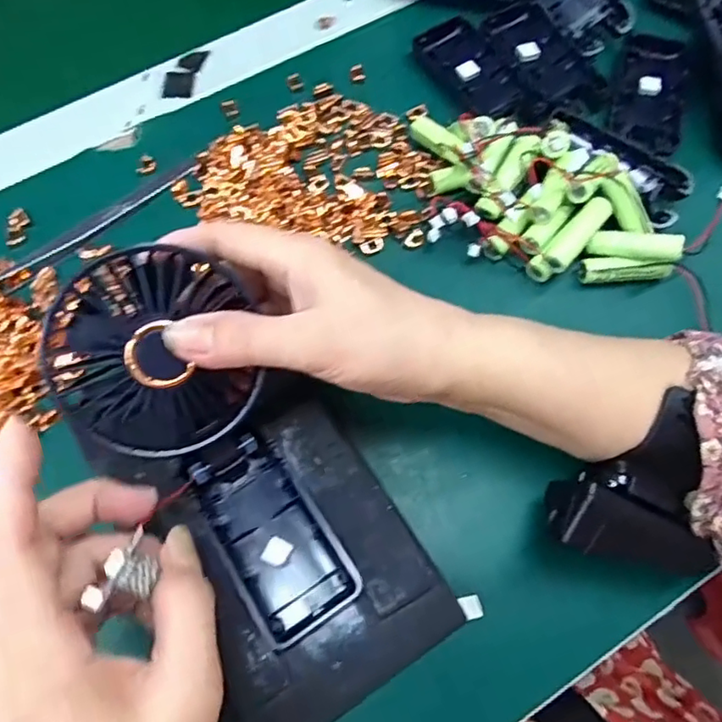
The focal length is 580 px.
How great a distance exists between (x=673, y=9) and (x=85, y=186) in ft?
1.377

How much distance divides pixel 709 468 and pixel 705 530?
0.044 m

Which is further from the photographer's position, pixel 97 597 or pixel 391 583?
pixel 391 583

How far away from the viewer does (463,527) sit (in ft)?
0.993

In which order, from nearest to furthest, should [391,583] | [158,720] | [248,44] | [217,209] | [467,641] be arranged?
[158,720] → [391,583] → [467,641] → [217,209] → [248,44]

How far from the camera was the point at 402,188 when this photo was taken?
36.3 centimetres

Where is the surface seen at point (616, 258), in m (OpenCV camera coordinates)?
(0.146, -0.059, 0.333)

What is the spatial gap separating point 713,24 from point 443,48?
0.168 m

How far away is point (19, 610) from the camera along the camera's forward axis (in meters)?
0.176

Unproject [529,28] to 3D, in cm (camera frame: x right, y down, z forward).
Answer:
(11.8, -23.4, 40.9)

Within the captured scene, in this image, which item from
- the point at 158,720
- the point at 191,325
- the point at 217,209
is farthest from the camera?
the point at 217,209

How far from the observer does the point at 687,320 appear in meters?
0.342

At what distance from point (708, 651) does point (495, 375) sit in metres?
0.936

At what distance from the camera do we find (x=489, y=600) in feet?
0.965

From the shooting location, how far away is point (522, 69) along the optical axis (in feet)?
1.264

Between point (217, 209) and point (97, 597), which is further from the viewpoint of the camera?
point (217, 209)

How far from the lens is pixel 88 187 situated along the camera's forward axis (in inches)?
14.25

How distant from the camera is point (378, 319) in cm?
23.5

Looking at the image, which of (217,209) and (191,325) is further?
(217,209)

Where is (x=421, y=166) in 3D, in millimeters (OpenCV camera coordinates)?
(38, -122, 366)

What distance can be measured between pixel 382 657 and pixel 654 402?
0.528 ft

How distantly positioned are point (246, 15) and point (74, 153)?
0.218 meters

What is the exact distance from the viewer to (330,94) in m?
0.387
